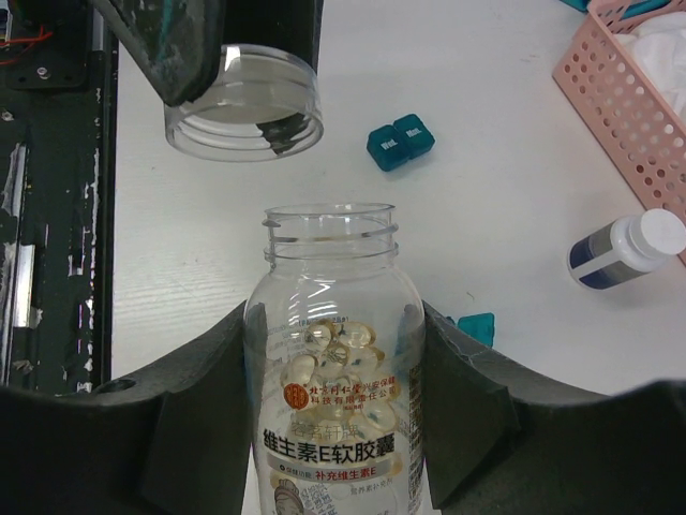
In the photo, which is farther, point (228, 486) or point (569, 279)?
point (569, 279)

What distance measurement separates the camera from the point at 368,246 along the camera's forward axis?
0.103 m

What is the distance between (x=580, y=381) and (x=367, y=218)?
348 mm

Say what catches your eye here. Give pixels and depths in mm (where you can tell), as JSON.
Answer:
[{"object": "clear cap", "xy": [244, 102]}, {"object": "pills", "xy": [334, 359], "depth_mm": 97}, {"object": "bench", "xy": [504, 204], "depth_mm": 413}, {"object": "white bottle", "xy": [627, 249], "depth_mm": 332}, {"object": "clear bottle", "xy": [332, 311]}]

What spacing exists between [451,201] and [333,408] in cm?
34.2

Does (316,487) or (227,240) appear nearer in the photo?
(316,487)

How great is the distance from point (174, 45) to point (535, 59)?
0.510 m

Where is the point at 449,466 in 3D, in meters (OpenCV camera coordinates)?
(0.024, 0.047, 0.093)

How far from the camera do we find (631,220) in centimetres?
33.4

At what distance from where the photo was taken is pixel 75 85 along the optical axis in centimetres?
39.3

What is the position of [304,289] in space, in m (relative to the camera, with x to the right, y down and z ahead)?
(-0.009, 0.007, 0.102)

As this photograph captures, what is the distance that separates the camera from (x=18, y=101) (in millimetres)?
386

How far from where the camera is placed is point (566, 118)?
1.501 feet

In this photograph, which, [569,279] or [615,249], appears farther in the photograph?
[569,279]

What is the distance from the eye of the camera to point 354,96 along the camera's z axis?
0.436 meters

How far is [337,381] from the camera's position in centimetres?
9.6

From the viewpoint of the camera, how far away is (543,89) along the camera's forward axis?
46.8cm

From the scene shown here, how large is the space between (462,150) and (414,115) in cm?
6.4
